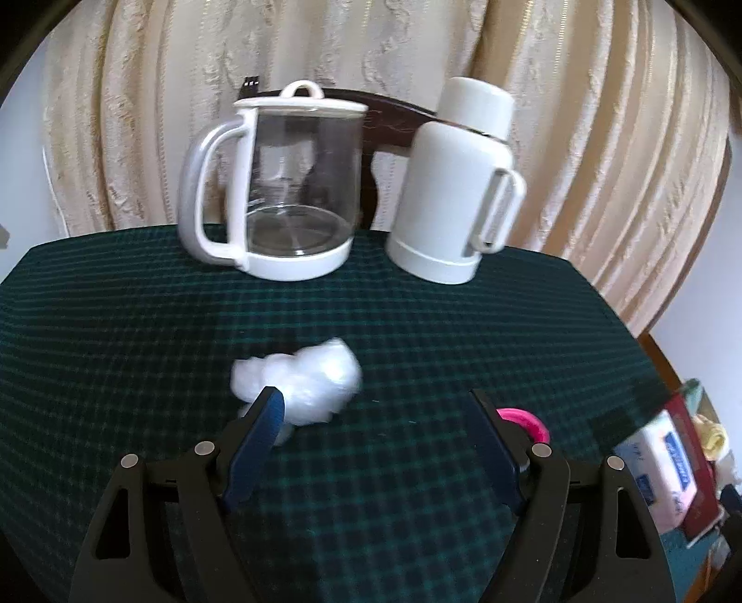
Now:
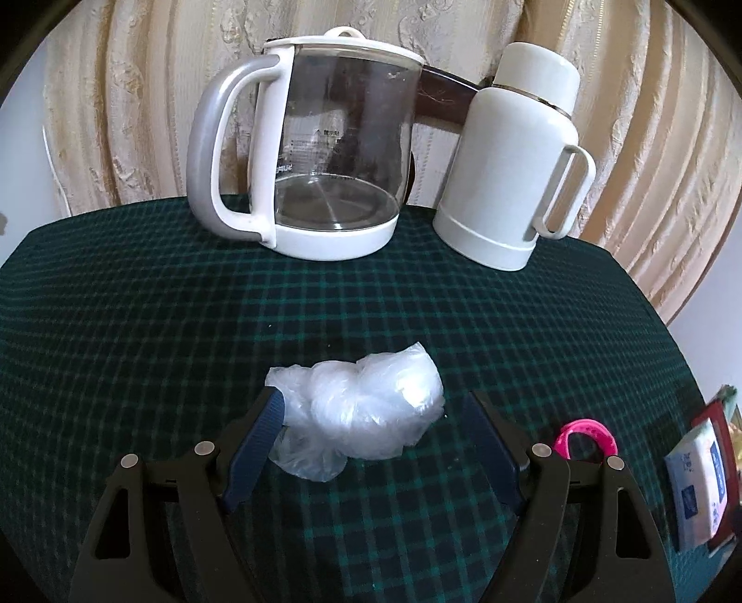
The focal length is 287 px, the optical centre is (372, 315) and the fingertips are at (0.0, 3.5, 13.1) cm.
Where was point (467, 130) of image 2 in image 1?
[411, 161]
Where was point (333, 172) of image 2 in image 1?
[297, 203]
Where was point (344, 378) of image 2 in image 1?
[285, 363]
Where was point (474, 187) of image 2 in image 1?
[416, 212]
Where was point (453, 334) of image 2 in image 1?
[390, 338]
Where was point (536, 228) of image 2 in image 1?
[473, 245]
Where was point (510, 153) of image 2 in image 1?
[444, 181]
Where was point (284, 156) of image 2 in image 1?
[256, 191]
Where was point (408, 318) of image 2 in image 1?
[352, 326]
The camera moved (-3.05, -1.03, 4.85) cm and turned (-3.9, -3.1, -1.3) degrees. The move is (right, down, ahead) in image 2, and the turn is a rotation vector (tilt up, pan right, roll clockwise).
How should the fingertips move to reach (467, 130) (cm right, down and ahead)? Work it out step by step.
In image 1: (411, 161)
Lens distortion: too large to triangulate
Estimated depth ≈ 22.9 cm
Right of the camera ≈ 9.4 cm
Down from the camera ≈ -18.3 cm
Offset = (right, down, depth) − fingertips = (9.4, -18.3, 22.9) − (0.0, 3.5, 13.1) = (9.4, -21.8, 9.8) cm
Is that point where the fingertips would close? no
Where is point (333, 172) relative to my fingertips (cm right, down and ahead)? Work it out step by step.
In image 1: (297, 203)
Lens distortion: too large to triangulate
Estimated depth ≈ 19.8 cm
Right of the camera ≈ -3.0 cm
Down from the camera ≈ -10.9 cm
Offset = (right, down, depth) − fingertips = (-3.0, -10.9, 19.8) − (0.0, 3.5, 13.1) = (-3.0, -14.4, 6.7) cm
Is that point where the fingertips would close? no
